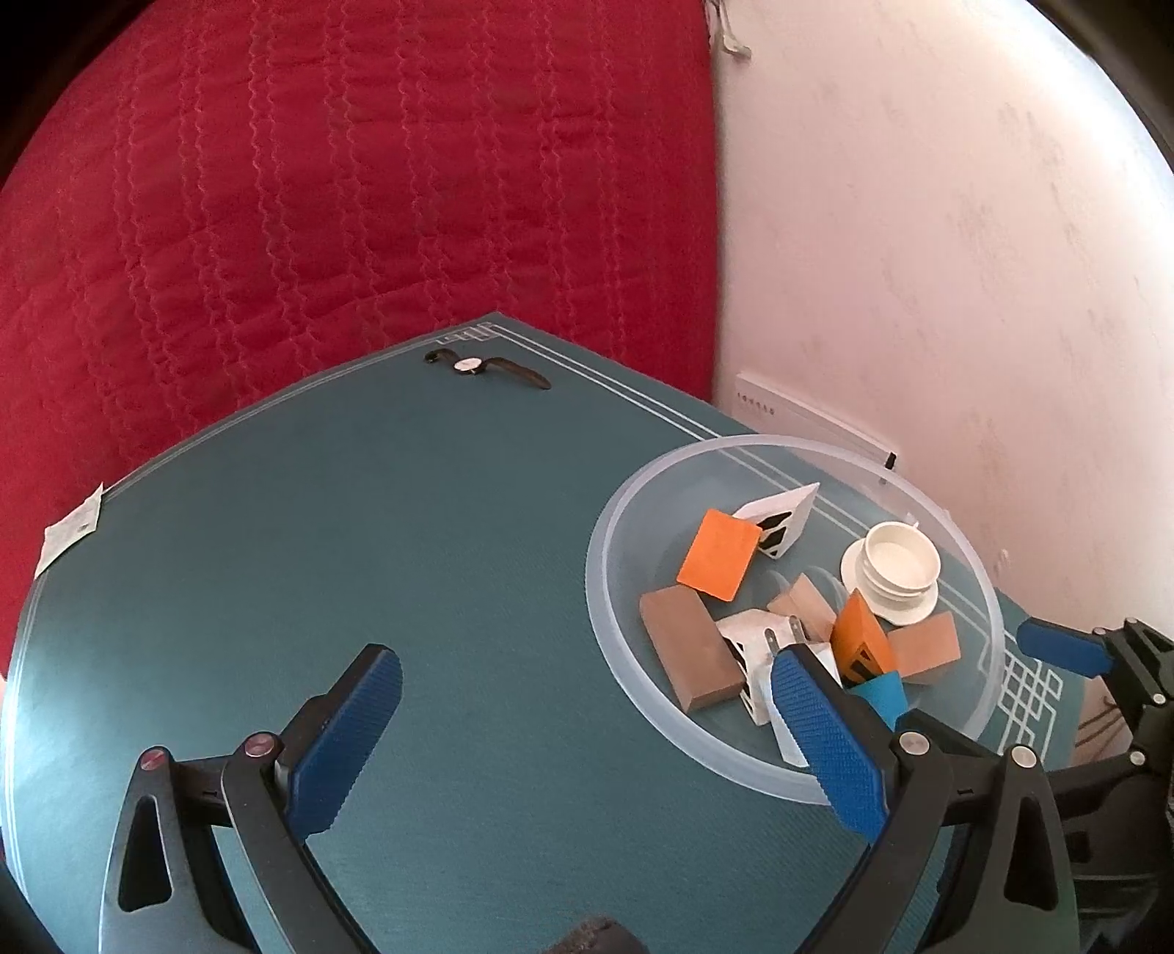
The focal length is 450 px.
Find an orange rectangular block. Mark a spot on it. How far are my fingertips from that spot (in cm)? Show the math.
Where the fingertips would meet: at (586, 631), depth ≈ 13.1 cm
Orange rectangular block: at (715, 564), depth ≈ 21.2 cm
Ahead = object depth − fingertip depth = 21.2 − 13.1 = 8.1 cm
Right of the fingertips ≈ 6.2 cm
Down from the fingertips ≈ -1.0 cm
Distance = √(ahead² + right² + down²) = √(8.1² + 6.2² + (-1.0)²) = 10.2 cm
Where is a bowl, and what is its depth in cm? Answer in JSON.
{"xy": [646, 528], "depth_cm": 24.1}
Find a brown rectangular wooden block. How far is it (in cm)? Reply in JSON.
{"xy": [703, 674], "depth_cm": 17.7}
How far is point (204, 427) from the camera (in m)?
0.431
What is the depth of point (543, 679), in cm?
19.5
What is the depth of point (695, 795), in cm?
15.0
